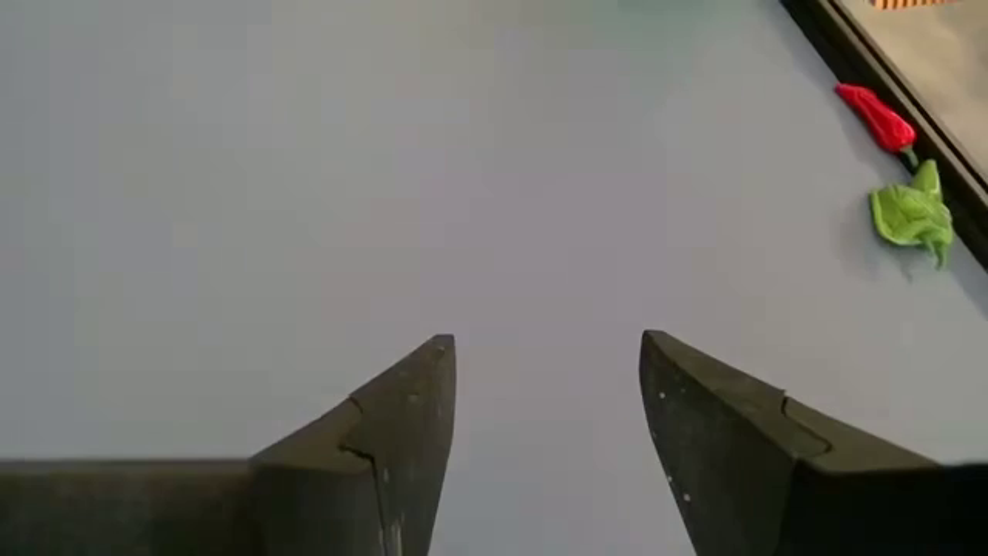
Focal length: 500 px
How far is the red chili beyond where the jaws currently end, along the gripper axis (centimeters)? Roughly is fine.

20 centimeters

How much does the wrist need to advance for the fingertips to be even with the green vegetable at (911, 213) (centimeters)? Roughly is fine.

15 centimeters

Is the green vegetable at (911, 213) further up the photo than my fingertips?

yes

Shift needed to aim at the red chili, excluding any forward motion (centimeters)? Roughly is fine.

right 22 centimeters, up 3 centimeters

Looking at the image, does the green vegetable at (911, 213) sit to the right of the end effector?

yes

